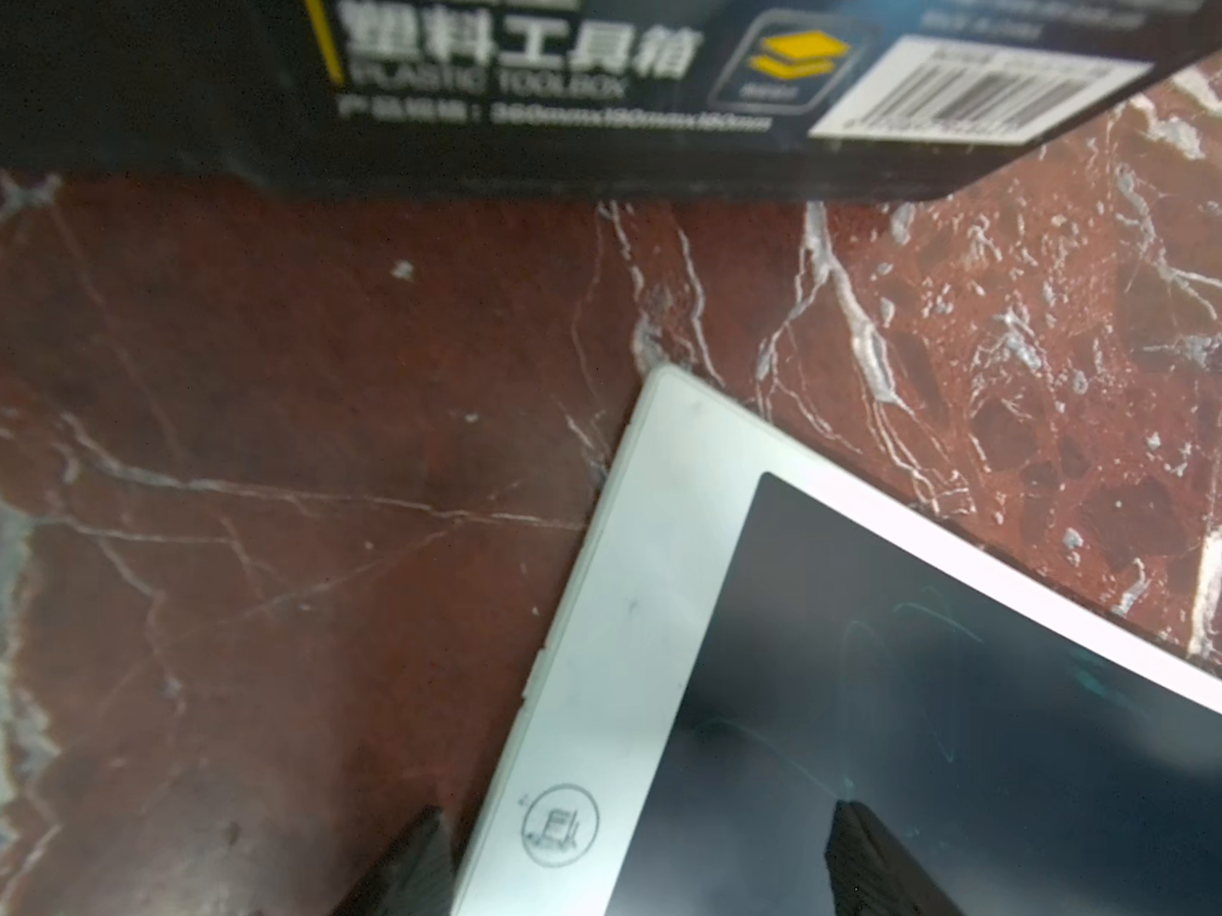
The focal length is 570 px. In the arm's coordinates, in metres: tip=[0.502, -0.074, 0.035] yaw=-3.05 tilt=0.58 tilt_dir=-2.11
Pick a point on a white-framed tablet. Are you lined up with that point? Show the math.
White-framed tablet: at (1111, 801)
Spot straight below the gripper: (621, 795)
Error right in the image ≈ 0.132 m
Error up in the image ≈ -0.022 m
Image right, in the arm's axes = (cos(yaw), sin(yaw)) = (cos(-3.05), sin(-3.05)) = (-0.996, -0.091)
Image up, in the arm's axes = (-sin(yaw), cos(yaw)) = (0.091, -0.996)
Move = error right × image right + error up × image up = 0.132 × (-0.996, -0.091) + (-0.022) × (0.091, -0.996) = (-0.133, 0.010) m
Goal = tip + move = (0.502, -0.074) + (-0.133, 0.010) = (0.369, -0.064) m
Length of the move = √((-0.133)² + 0.010²) = 0.133 m
Lined up (within 0.02 m)? 0.133 ≥ 0.02, so no
